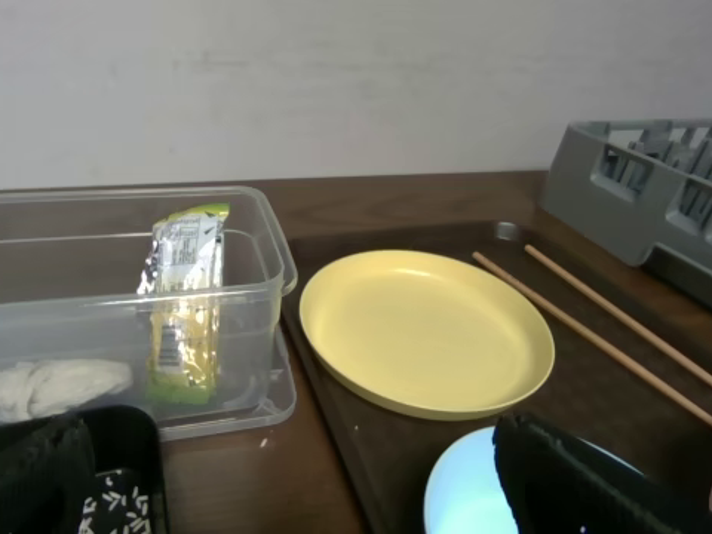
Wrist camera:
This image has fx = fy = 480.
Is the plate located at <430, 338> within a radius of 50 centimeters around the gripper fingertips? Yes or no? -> yes
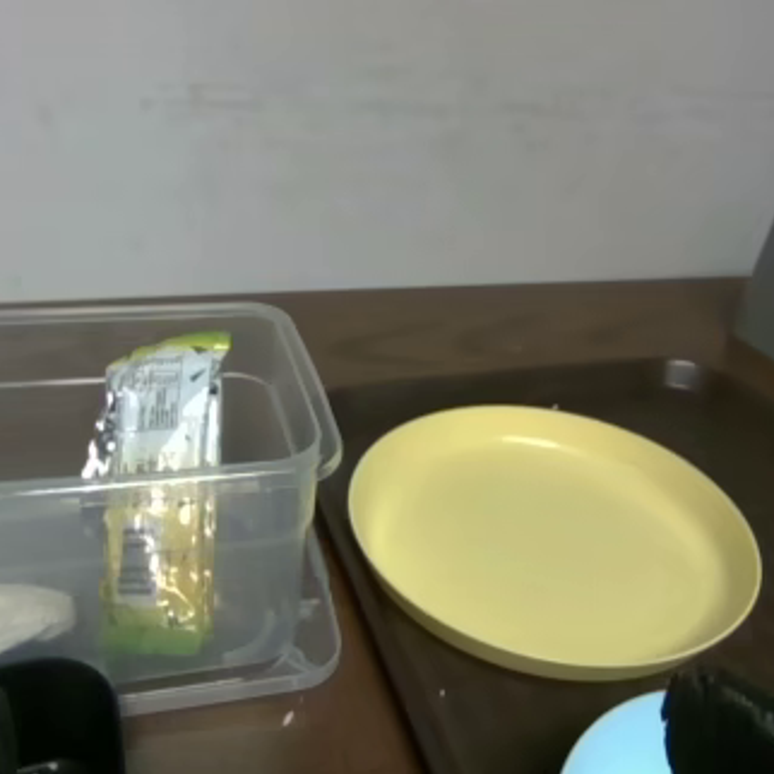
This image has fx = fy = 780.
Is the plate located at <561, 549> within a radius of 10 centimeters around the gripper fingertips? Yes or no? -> no
